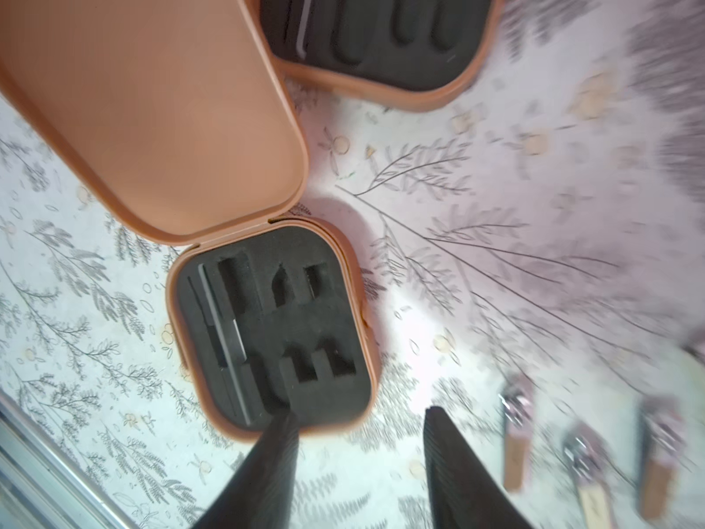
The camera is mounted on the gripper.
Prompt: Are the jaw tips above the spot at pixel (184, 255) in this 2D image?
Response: No

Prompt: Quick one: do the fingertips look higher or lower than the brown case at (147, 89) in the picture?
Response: Lower

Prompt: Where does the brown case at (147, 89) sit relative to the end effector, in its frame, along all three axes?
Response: Left by 80 mm, up by 92 mm, forward by 63 mm

